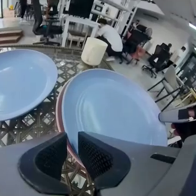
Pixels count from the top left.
[request] Work out which of the surface at (98,43) and the surface at (130,91) is closer to the camera.
[reply] The surface at (130,91)
[request] Work out which of the surface at (53,82) and the surface at (36,29) is closer to the camera.
[reply] The surface at (53,82)
[request] Work out which of the surface at (81,25) and the surface at (24,129) is closer to the camera.
[reply] The surface at (24,129)
[request] From the camera, how far is the surface at (44,68), in mm?
[reply] 195 mm
